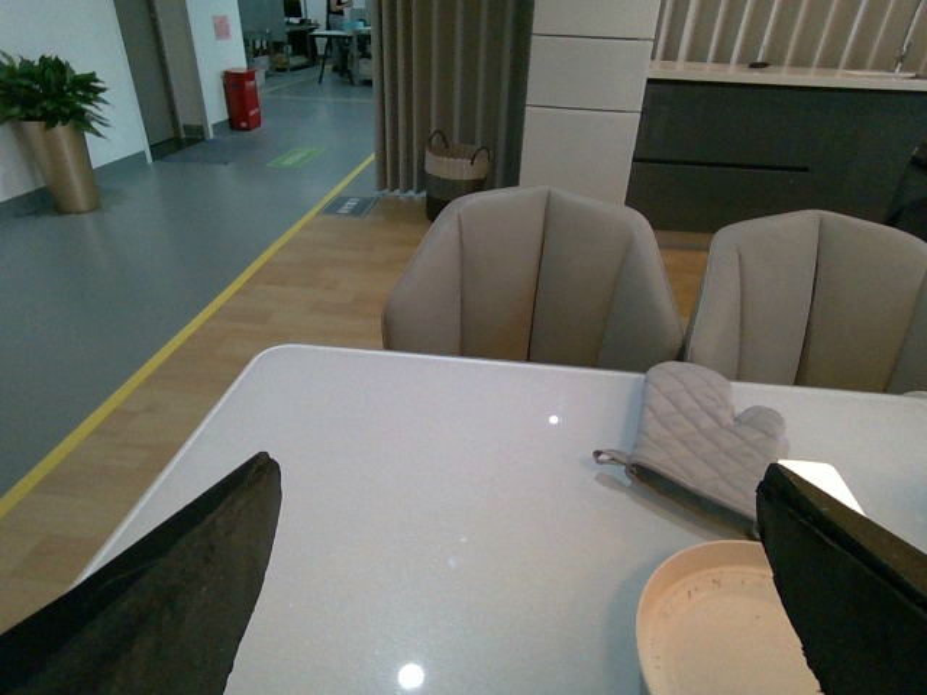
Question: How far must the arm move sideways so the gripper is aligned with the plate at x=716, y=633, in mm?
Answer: Right by 187 mm.

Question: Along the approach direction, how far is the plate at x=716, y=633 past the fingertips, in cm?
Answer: 19.7 cm.

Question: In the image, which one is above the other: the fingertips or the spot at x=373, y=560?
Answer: The fingertips.

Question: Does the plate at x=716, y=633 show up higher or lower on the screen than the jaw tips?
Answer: Lower.

